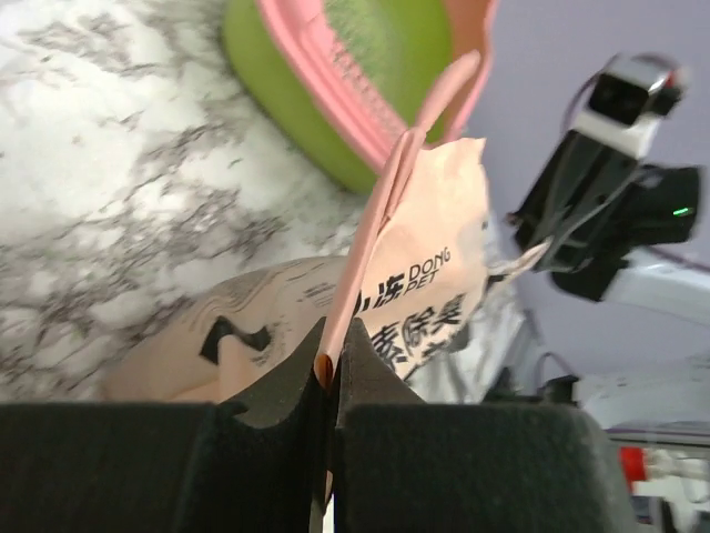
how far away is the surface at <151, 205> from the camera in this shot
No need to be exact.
0.30 meters.
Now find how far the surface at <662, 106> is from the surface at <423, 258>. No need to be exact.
0.27 meters.
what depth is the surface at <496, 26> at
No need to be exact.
0.77 meters.
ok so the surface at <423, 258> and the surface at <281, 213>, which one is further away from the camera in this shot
The surface at <281, 213>.
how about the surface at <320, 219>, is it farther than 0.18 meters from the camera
Yes.
